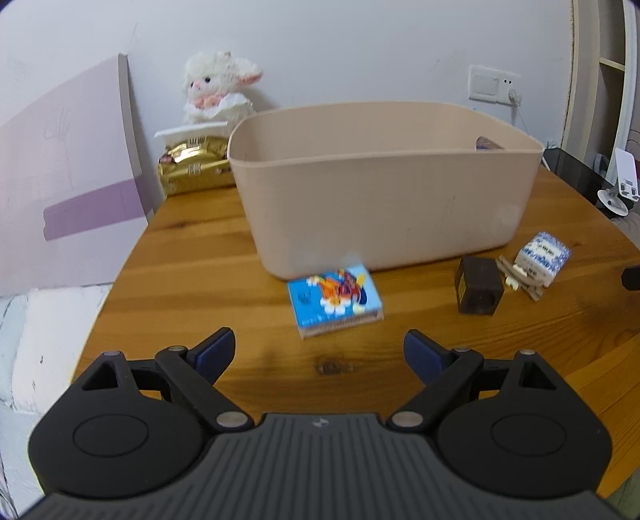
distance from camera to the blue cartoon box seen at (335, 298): 22.4cm
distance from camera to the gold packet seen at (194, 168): 42.1cm
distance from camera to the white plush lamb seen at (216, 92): 45.1cm
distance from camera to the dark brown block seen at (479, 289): 20.7cm
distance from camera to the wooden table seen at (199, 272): 29.3cm
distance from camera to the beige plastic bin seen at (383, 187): 20.0cm
